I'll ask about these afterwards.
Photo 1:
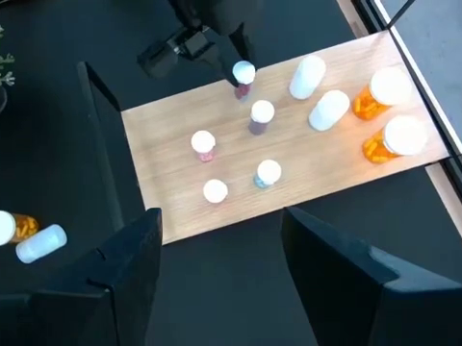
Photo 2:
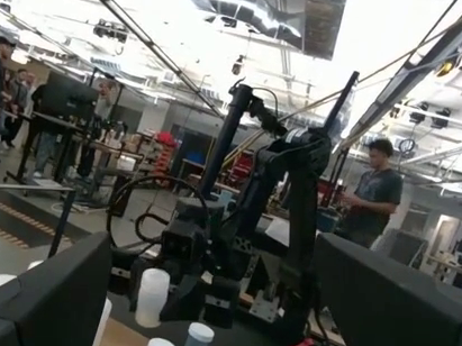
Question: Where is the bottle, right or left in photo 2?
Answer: left

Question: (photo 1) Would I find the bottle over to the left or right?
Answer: right

